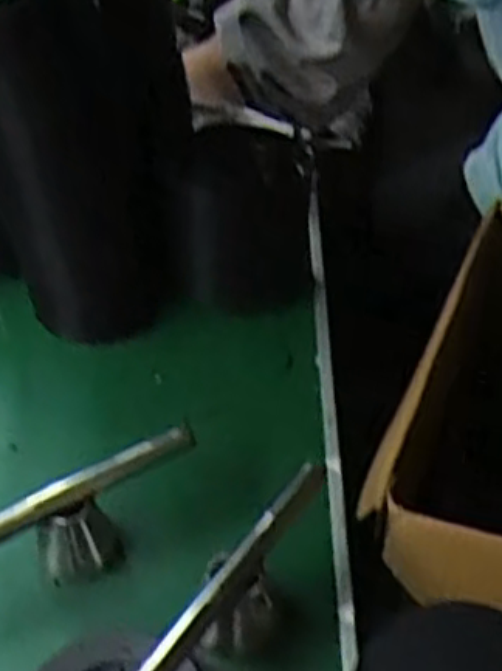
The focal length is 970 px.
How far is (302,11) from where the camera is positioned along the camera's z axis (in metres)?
0.880

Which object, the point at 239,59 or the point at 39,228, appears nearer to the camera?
the point at 39,228

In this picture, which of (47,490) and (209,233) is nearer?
(47,490)

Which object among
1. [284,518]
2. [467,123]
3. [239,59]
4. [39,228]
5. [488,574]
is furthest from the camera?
[467,123]

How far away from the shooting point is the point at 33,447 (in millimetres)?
748

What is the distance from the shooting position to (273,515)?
0.619 meters

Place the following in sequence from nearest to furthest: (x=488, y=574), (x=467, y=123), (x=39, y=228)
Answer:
(x=488, y=574) < (x=39, y=228) < (x=467, y=123)

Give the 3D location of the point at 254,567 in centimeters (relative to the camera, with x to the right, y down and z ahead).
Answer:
(0.3, 14.4, 59.1)

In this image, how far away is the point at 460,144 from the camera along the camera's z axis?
1077 millimetres

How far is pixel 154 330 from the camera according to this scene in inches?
33.68

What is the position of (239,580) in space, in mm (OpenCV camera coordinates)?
(-7, 151, 587)

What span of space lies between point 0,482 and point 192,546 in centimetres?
16.0

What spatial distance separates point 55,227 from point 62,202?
0.90 inches

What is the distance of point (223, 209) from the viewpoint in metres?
0.843

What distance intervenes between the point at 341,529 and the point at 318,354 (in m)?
0.200

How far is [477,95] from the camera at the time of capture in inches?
39.87

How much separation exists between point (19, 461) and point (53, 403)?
64mm

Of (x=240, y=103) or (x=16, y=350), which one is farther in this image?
(x=240, y=103)

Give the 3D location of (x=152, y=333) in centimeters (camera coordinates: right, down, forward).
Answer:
(-8.7, -0.1, 85.4)

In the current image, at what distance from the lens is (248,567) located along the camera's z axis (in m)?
0.590

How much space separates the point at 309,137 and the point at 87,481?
0.478 meters

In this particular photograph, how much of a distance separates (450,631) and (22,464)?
0.347 meters

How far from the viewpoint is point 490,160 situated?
3.327 ft
